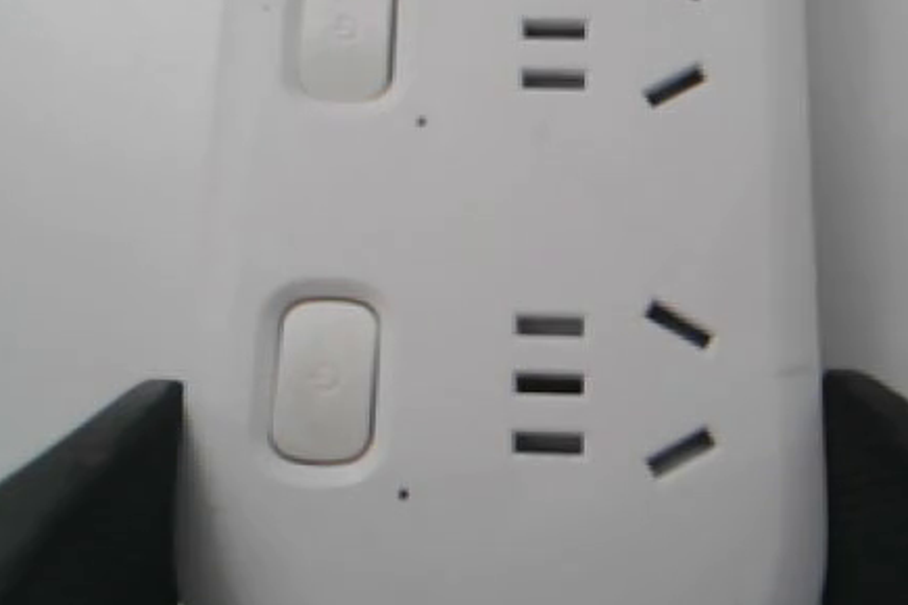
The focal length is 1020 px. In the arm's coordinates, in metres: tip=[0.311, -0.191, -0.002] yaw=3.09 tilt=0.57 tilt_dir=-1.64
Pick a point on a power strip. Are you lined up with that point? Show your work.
Power strip: pixel (502, 464)
Going straight down, the gripper lands at: (504, 492)
Gap right in the image ≈ 0.000 m
Gap up in the image ≈ 0.004 m
Image right, in the arm's axes = (cos(yaw), sin(yaw)) = (cos(3.09), sin(3.09)) = (-0.999, 0.052)
Image up, in the arm's axes = (-sin(yaw), cos(yaw)) = (-0.052, -0.999)
Move = gap right * image right + gap up * image up = 0.000 * (-0.999, 0.052) + 0.004 * (-0.052, -0.999) = (0.000, -0.004) m
New position = tip + move = (0.311, -0.191) + (0.000, -0.004) = (0.311, -0.195) m
Distance to move = sqrt(0.000^2 + (-0.004)^2) = 0.004 m
Lined up (within 0.02 m)? 0.004 < 0.02, so yes
